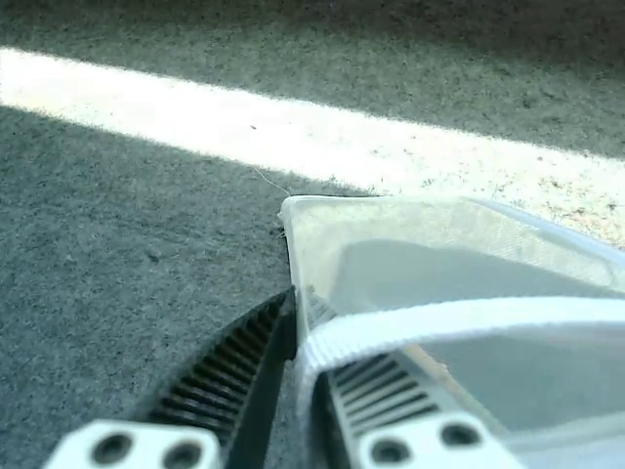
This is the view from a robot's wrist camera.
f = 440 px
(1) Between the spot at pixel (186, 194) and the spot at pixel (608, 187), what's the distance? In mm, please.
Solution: 294 mm
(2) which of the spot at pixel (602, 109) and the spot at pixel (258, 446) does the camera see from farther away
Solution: the spot at pixel (602, 109)
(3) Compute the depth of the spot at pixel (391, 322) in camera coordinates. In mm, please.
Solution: 98 mm
